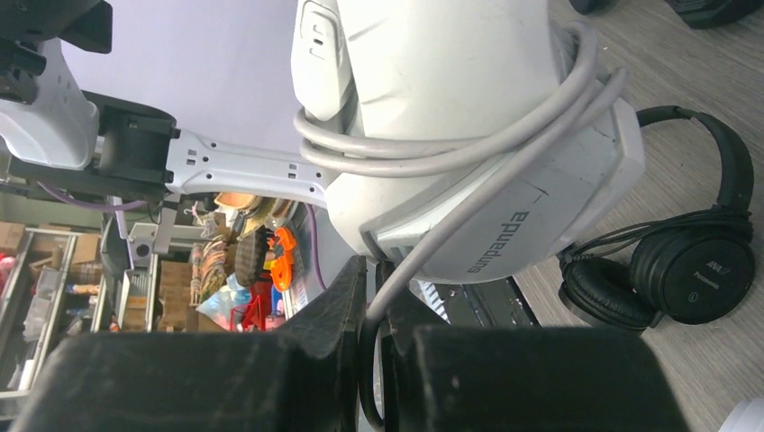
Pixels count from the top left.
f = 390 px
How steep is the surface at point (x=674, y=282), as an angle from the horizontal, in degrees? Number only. 59
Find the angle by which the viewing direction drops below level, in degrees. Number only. 33
